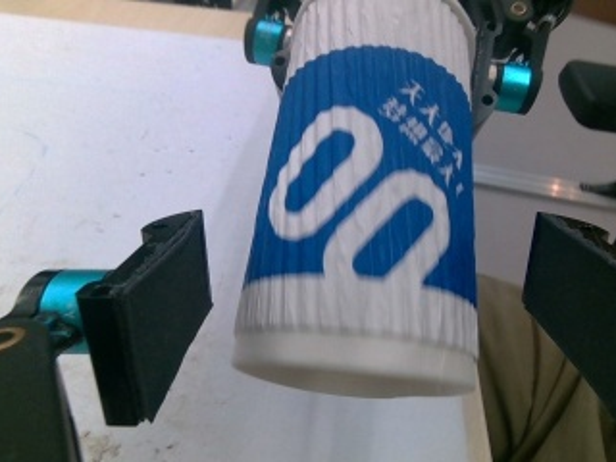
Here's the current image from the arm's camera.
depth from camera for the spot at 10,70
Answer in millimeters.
402 mm.
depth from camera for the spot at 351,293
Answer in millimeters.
76 mm.
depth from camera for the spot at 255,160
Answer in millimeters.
333 mm.
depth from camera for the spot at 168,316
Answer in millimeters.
82 mm.
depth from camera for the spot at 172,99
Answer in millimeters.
383 mm.
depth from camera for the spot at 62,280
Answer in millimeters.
82 mm.
